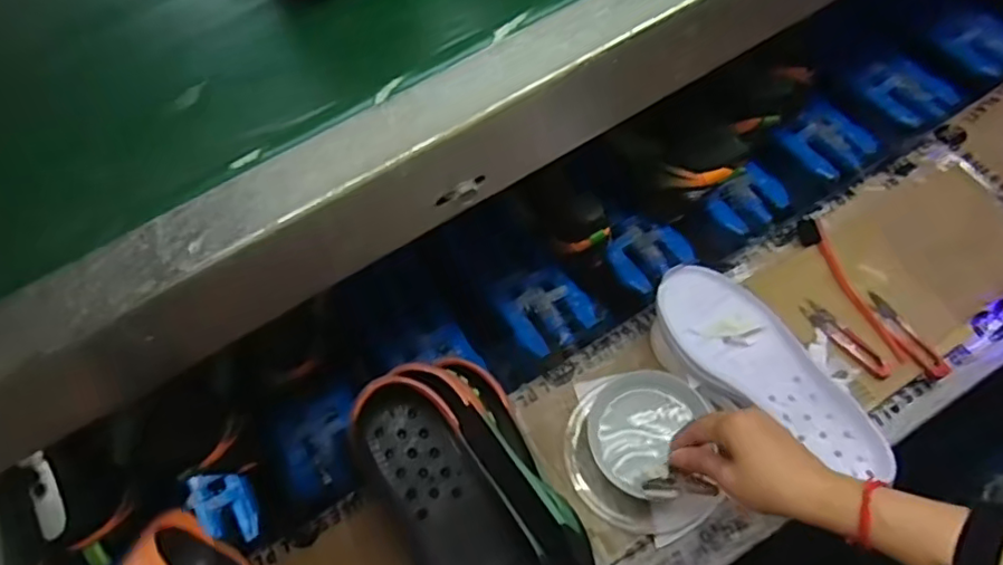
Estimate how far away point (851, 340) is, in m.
0.62
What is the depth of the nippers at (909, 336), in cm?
63.1
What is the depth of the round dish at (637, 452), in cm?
58.6
